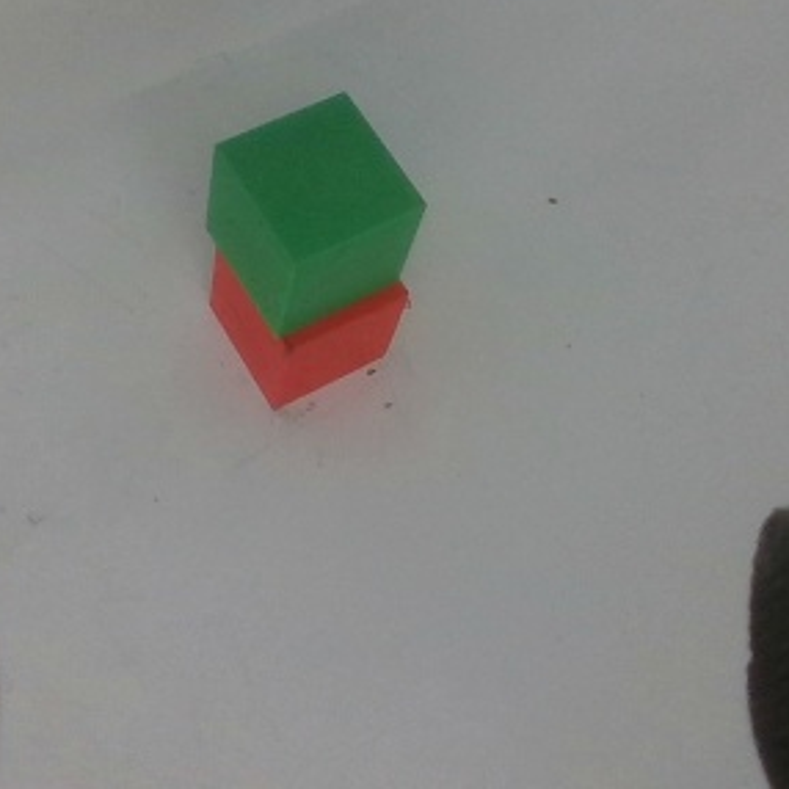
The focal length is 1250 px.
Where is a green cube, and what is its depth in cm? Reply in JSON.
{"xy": [313, 211], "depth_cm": 38.0}
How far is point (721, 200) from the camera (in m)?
0.526
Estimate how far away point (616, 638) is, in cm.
42.9
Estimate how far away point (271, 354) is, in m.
0.432
